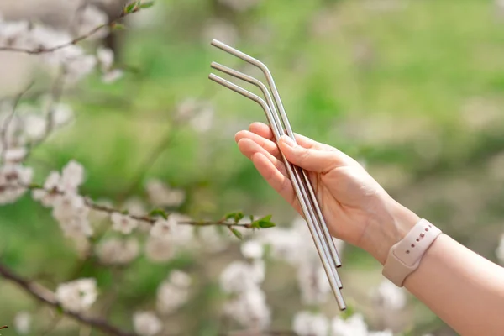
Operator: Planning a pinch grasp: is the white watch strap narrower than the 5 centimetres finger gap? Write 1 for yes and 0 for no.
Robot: 1
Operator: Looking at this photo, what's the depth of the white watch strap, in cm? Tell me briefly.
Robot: The depth is 64.6 centimetres.
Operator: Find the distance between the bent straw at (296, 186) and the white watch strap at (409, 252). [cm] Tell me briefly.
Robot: They're about 10.4 centimetres apart.
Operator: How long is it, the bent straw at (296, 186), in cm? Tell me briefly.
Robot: That's around 20.7 centimetres.
